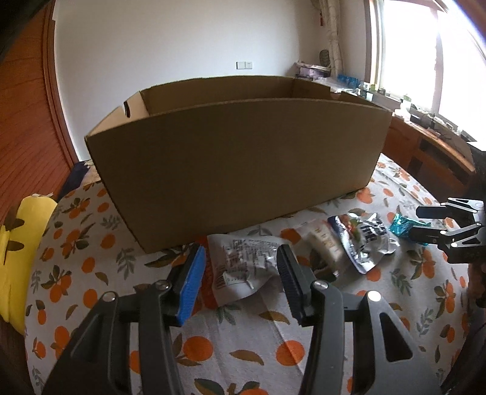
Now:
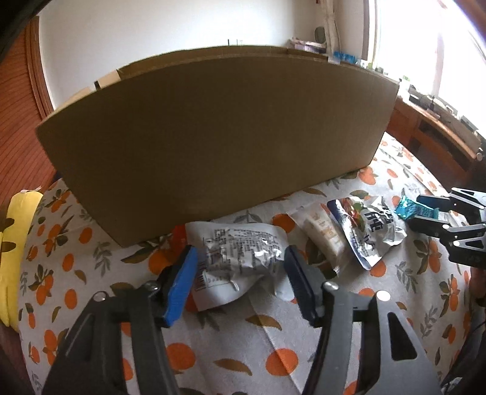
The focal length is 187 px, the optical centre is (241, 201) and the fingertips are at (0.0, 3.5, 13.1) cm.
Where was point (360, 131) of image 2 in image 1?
[356, 157]
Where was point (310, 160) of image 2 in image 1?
[313, 183]
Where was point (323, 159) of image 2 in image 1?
[324, 181]
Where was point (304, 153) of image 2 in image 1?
[307, 177]
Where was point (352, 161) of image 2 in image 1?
[351, 183]
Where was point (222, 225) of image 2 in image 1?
[238, 237]
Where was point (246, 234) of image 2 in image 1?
[259, 243]
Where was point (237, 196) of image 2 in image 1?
[252, 212]
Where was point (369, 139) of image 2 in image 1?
[365, 164]
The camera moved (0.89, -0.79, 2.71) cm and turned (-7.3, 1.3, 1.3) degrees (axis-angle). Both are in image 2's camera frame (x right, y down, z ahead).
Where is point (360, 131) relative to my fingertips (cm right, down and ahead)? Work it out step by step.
In image 1: (356, 157)
Lens distortion: too large to triangulate
Estimated depth ≈ 14.5 cm
Right of the camera ≈ 11.5 cm
Down from the camera ≈ -6.8 cm
Offset = (right, down, depth) - fingertips = (11.5, -6.8, 14.5) - (0.0, 3.5, 13.1) = (11.5, -10.3, 1.4) cm
Is that point where the fingertips would close? no
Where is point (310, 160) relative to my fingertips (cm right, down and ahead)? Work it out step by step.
In image 1: (313, 183)
Lens distortion: small
With the camera's turn undone = (313, 183) rotated by (7.3, -1.3, -1.3) degrees = (309, 157)
Parallax in y = 157 - 160 = -3 px, too small to triangulate
Estimated depth ≈ 14.8 cm
Right of the camera ≈ 5.8 cm
Down from the camera ≈ -3.4 cm
Offset = (right, down, depth) - fingertips = (5.8, -3.4, 14.8) - (0.0, 3.5, 13.1) = (5.8, -6.9, 1.7) cm
Is that point where the fingertips would close? no
